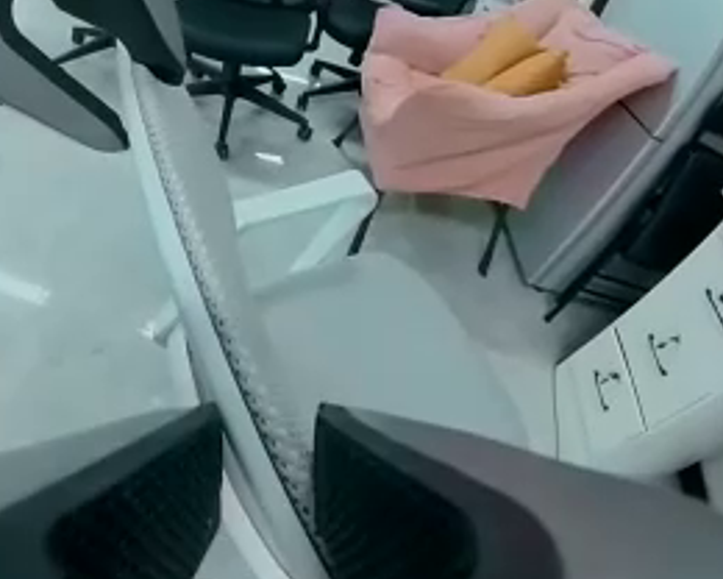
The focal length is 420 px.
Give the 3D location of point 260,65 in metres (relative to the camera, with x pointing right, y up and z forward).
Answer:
(-0.296, 0.682, 1.147)

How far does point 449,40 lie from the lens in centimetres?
123.4

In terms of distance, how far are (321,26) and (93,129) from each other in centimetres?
142.6

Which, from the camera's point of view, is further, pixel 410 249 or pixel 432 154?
pixel 410 249

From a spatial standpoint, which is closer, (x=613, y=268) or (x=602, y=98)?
(x=602, y=98)

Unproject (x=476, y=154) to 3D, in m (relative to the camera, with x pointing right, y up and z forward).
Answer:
(0.315, 0.347, 1.092)

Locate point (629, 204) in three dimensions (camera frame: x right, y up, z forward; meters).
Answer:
(0.784, 0.214, 1.152)

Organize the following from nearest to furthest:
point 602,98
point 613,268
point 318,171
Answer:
point 602,98, point 613,268, point 318,171

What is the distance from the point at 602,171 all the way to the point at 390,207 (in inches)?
27.40

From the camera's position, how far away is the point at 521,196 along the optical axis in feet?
4.007

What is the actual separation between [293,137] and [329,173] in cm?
23.3

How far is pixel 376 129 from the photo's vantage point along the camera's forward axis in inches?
43.59

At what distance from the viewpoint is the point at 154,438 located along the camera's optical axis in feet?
0.284

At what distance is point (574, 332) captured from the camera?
1.455m

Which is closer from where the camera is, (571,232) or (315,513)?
(315,513)

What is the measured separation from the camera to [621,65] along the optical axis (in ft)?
3.079

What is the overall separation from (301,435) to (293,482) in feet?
0.042

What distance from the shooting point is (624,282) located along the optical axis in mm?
1341

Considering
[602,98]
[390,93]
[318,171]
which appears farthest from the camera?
[318,171]

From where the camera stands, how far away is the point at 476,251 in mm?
1522

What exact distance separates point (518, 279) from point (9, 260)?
1601mm

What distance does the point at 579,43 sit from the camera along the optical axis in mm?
1065

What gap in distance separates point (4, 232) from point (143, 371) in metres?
0.592
